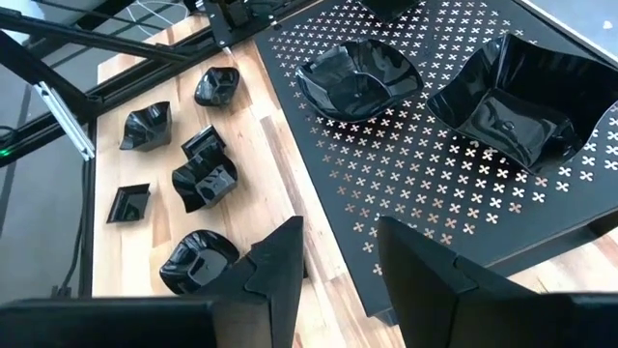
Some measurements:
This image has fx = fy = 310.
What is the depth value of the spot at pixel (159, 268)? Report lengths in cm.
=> 42.9
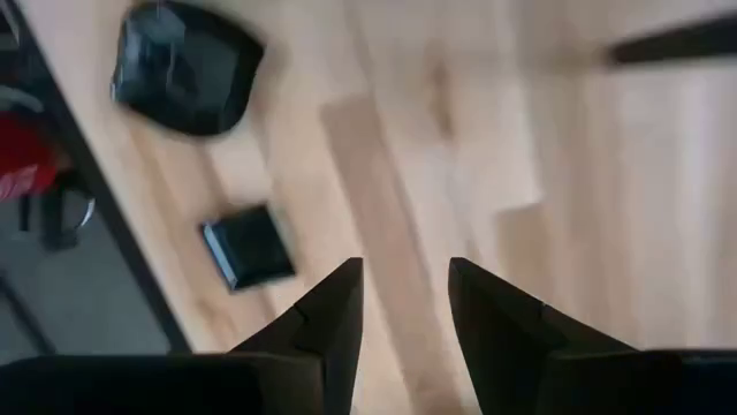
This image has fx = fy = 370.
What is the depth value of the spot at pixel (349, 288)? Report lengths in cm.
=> 8.2
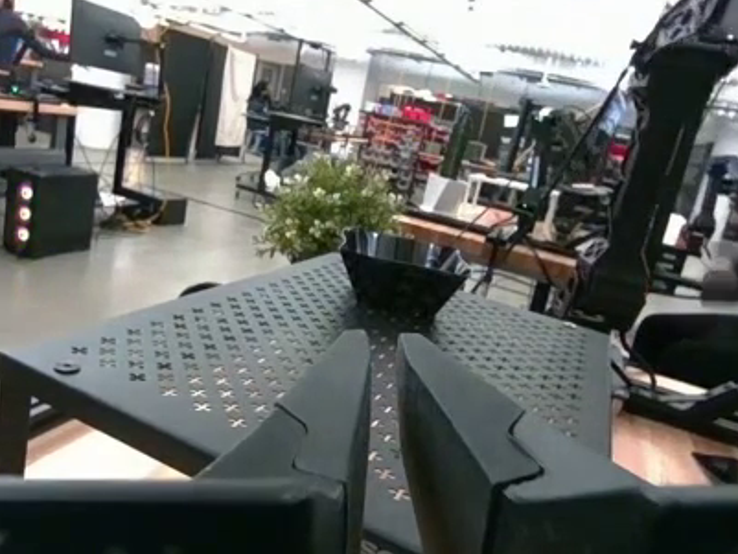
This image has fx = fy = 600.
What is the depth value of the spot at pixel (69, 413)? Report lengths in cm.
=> 22.1
